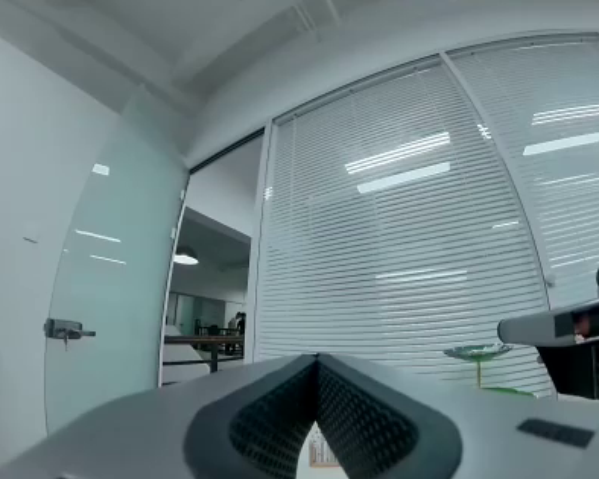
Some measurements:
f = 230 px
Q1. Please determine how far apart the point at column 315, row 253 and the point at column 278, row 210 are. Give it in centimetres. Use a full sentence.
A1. A string stretched from the point at column 315, row 253 to the point at column 278, row 210 would measure 33 cm.

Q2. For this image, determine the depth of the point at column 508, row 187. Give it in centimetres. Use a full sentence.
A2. From the look of it, the point at column 508, row 187 is 62 cm from the camera.

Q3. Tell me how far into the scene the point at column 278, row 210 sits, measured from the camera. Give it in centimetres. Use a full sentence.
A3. The point at column 278, row 210 lies at roughly 115 cm from the camera.

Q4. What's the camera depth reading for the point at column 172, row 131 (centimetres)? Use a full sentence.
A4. The estimated depth of the point at column 172, row 131 from the camera is 196 cm.

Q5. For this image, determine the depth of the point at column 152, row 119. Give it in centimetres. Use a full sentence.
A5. From where the picture was taken, the point at column 152, row 119 is about 178 cm away.

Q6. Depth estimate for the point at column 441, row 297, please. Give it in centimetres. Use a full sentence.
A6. Measured from the camera, the point at column 441, row 297 is 65 cm away.

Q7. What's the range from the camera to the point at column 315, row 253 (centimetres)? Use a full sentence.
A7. The point at column 315, row 253 has a depth from the camera of 96 cm.

